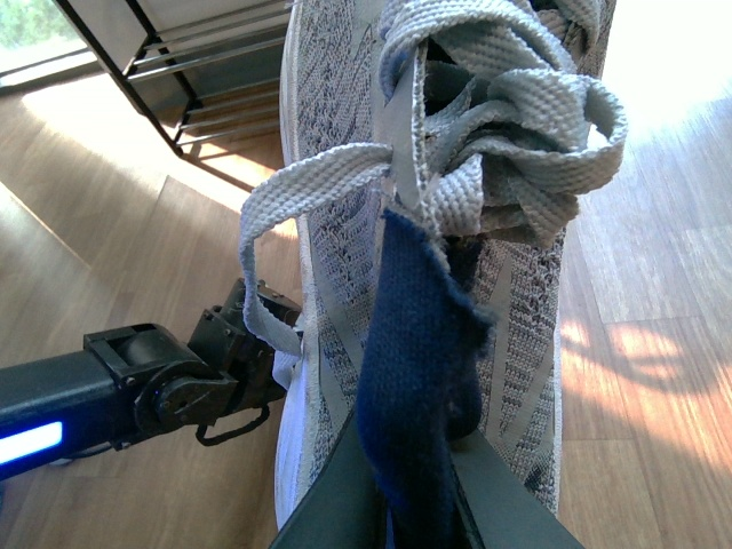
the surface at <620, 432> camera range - 20.3 inches
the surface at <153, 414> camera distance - 13.2 inches
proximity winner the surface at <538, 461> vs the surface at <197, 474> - The surface at <538, 461>
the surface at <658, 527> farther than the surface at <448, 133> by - 15.4 inches
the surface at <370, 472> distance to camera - 2.6 inches
